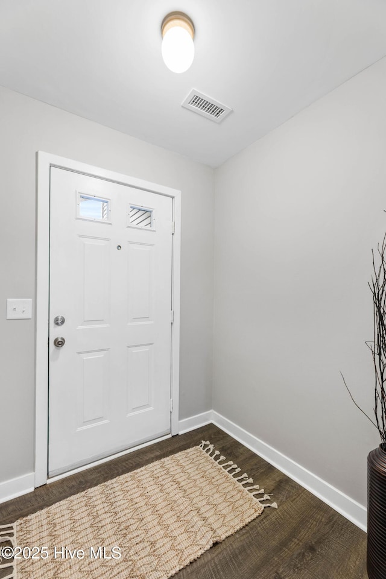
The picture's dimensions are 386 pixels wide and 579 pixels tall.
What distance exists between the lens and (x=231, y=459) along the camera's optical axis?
203 cm

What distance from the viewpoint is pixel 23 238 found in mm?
1692

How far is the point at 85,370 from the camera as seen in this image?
1.93 meters

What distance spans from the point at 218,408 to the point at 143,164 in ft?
7.53

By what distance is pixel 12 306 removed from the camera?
65.3 inches

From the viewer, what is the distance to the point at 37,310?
1.73 meters

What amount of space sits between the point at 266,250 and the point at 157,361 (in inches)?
50.5

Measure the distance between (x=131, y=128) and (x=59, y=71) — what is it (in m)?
0.57

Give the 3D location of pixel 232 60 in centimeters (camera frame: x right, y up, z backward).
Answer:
(21, 123, -144)

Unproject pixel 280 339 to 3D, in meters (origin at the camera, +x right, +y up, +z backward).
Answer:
(0.64, -0.37, -1.96)

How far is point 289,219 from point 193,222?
2.97ft

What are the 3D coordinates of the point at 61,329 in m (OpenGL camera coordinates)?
(-0.91, -0.28, -1.83)

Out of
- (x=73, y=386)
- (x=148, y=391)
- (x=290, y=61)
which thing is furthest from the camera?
(x=148, y=391)

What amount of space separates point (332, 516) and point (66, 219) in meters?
2.46

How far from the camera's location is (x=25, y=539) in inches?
53.5

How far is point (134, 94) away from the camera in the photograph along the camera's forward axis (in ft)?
5.53

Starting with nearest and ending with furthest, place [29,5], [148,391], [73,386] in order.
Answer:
[29,5] → [73,386] → [148,391]

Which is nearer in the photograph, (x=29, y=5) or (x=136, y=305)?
(x=29, y=5)

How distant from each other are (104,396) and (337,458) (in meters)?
1.60

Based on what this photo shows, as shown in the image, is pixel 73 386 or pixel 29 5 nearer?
pixel 29 5

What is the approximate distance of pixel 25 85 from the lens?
162 cm

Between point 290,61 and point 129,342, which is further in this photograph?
point 129,342

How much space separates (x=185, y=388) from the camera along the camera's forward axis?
8.04 feet
